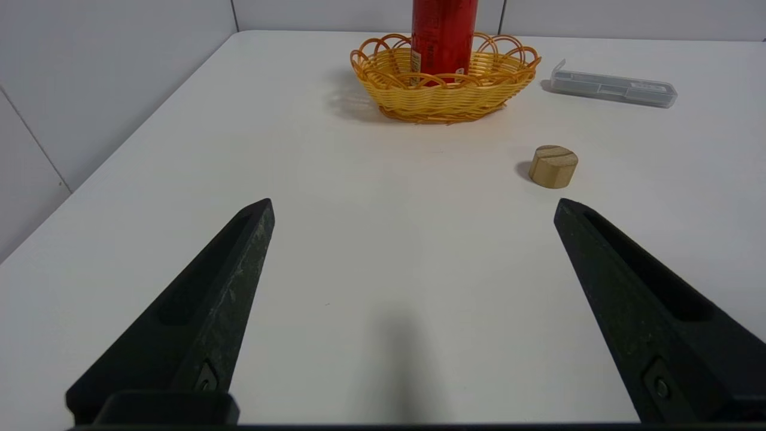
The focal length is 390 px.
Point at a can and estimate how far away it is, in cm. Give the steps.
Pixel: (444, 36)
Edge pixels: (411, 37), (473, 37)
Size in pixels = 473 − 411 = 62 px
Real size ≈ 5.8 cm
Depth = focal length × real size ÷ size in pixels = 390 × 5.8 ÷ 62 = 36.5 cm
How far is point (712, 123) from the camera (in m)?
0.380
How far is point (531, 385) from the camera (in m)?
0.184
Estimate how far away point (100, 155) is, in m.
0.331
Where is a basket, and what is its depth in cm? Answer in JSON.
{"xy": [446, 93], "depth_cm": 33.9}
